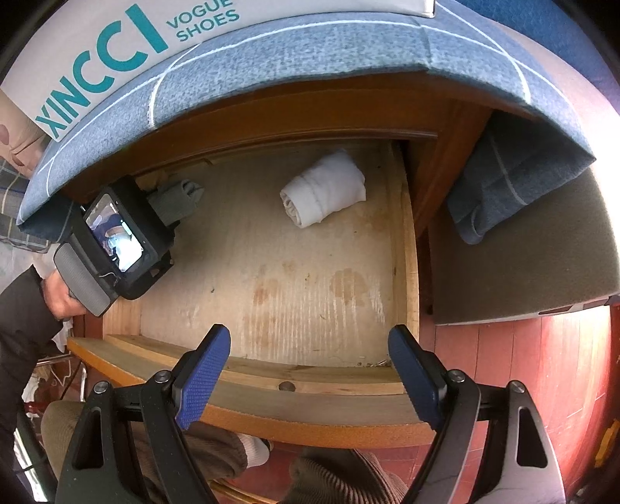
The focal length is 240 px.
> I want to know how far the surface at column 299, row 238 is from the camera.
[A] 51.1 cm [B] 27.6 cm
B
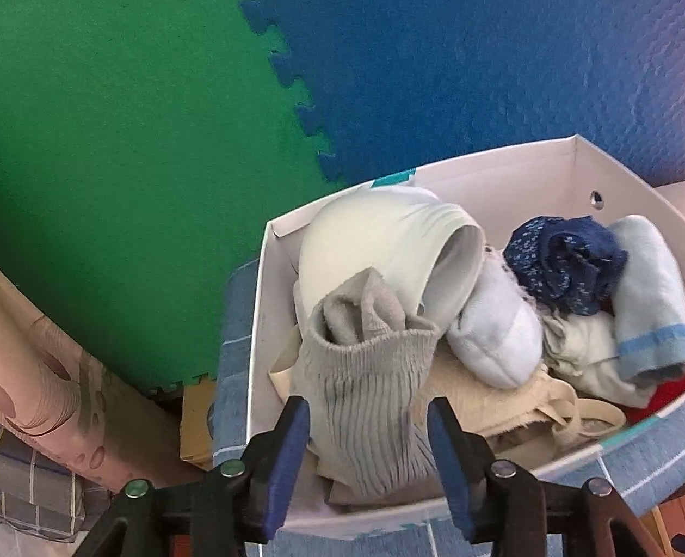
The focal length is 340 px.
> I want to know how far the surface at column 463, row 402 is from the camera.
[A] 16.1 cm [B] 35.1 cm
A
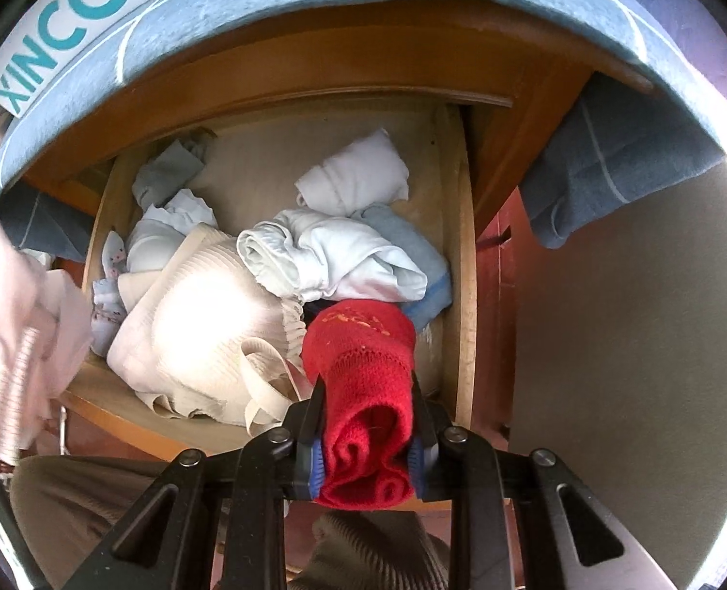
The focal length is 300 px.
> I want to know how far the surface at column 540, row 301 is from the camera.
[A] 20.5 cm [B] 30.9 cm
B
